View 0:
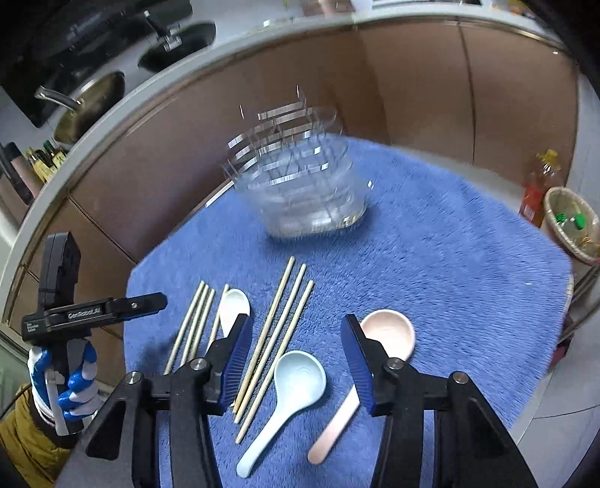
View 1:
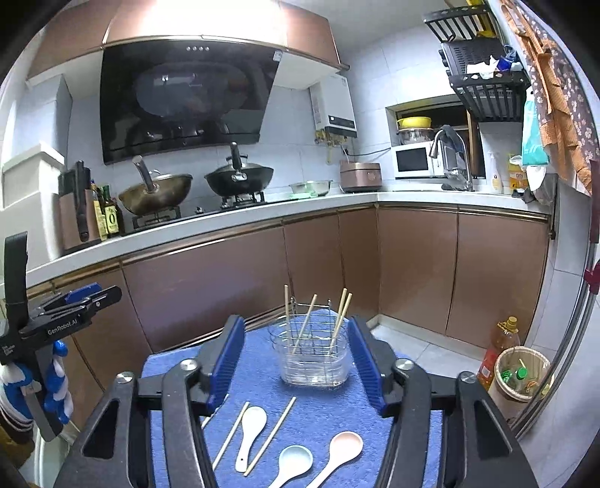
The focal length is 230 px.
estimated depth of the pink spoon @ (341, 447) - 26.6cm
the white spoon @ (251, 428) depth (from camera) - 32.0cm
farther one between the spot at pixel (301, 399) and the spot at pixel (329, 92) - the spot at pixel (329, 92)
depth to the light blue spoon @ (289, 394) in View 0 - 18.6cm
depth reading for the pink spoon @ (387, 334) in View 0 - 18.4cm
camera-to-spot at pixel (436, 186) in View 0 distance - 27.1cm
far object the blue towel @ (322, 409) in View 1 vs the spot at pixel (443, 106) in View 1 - the spot at pixel (443, 106) in View 1
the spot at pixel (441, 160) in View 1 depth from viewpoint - 116.7cm
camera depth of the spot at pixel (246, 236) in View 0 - 36.3cm
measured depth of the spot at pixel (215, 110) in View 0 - 49.6cm
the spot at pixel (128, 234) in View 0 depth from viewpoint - 49.8cm
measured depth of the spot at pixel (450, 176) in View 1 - 114.7cm
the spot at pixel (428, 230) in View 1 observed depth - 95.6cm
